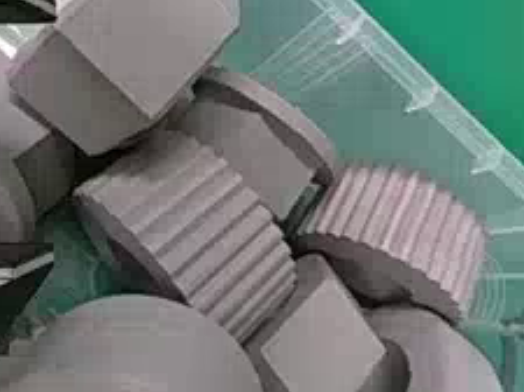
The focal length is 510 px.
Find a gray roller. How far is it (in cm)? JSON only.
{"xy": [171, 206], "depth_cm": 20.0}
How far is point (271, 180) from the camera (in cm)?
24.4
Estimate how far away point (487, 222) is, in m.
0.28
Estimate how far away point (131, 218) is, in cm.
19.4
